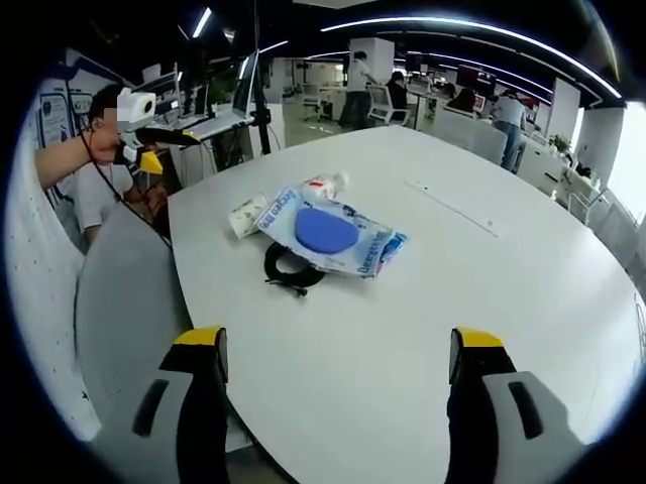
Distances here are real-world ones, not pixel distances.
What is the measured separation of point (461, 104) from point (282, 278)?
2629 millimetres

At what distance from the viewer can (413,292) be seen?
0.978ft

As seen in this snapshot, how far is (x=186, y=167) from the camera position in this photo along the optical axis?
1490mm

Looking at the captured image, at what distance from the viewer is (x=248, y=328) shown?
0.837ft

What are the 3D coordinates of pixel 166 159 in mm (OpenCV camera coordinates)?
(-1651, -743, 1523)

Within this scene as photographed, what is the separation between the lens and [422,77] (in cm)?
254.2

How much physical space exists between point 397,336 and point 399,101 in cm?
311.8

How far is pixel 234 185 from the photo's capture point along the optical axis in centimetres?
54.9

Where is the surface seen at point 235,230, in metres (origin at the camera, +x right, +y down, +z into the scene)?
(-0.175, -0.008, 0.356)

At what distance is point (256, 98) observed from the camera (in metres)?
0.664

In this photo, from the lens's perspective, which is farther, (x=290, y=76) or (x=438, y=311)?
(x=290, y=76)

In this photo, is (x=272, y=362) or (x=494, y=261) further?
(x=494, y=261)

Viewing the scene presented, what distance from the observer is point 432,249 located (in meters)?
0.363

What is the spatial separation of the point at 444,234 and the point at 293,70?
586.2cm

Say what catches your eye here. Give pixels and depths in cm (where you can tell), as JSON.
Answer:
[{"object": "packet", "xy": [328, 234], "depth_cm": 34.0}, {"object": "grey chair", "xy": [121, 292]}, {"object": "table", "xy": [485, 303], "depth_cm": 27.1}]

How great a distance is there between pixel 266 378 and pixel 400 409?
0.162 m

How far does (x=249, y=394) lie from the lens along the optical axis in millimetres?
186

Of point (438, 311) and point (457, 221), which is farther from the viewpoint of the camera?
point (457, 221)
